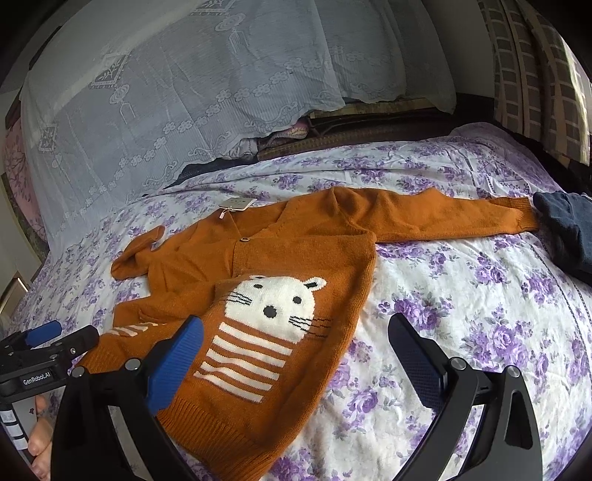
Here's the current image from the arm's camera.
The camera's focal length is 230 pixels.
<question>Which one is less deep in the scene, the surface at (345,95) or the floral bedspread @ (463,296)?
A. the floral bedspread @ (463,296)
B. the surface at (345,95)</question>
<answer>A</answer>
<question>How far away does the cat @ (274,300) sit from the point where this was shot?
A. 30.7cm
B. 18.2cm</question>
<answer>B</answer>
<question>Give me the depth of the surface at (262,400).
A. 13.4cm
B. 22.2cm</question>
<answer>A</answer>
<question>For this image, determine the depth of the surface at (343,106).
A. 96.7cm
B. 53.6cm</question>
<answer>B</answer>
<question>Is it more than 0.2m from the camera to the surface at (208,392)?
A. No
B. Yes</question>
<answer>A</answer>
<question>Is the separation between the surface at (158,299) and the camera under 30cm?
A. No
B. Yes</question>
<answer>B</answer>
